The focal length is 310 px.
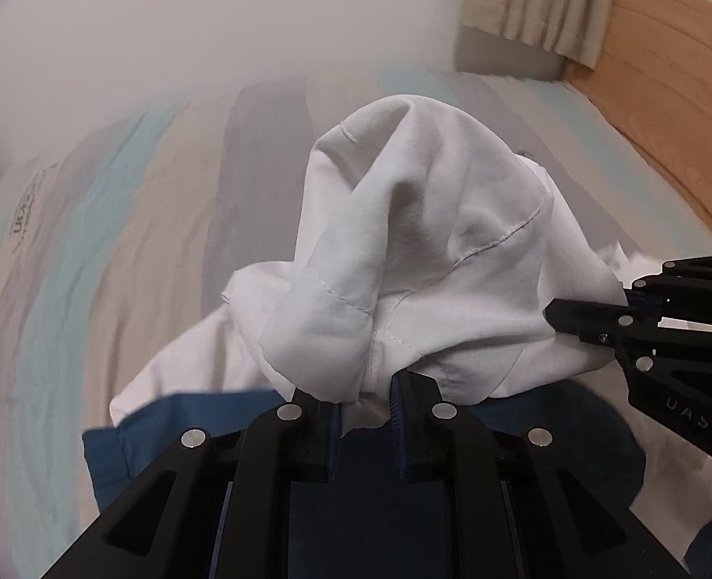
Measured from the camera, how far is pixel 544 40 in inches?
19.00

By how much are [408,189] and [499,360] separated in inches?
3.00

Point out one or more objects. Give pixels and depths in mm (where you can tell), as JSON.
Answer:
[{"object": "white garment", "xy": [409, 250], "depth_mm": 92}, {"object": "wooden floor", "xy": [674, 97]}, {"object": "striped bedsheet", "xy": [113, 229], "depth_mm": 314}]

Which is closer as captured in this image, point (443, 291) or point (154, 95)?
point (443, 291)

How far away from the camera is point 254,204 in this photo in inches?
13.07

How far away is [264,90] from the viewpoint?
0.51m

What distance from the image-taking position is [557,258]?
10.8cm

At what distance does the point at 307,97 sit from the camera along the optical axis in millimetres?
486

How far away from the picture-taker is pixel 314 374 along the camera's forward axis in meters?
0.08

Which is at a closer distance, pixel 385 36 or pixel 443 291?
pixel 443 291

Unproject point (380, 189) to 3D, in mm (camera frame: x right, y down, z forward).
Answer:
(6, -25, 77)

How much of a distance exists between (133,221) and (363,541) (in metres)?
0.41

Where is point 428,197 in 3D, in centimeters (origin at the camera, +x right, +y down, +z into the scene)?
(2.0, -2.6, 8.5)

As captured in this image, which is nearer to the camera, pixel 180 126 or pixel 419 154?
pixel 419 154

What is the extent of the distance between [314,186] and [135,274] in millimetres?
273

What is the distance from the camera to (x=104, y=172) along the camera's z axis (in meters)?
0.40

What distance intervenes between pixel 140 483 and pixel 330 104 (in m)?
0.55

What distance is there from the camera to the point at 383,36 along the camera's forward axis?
540 millimetres
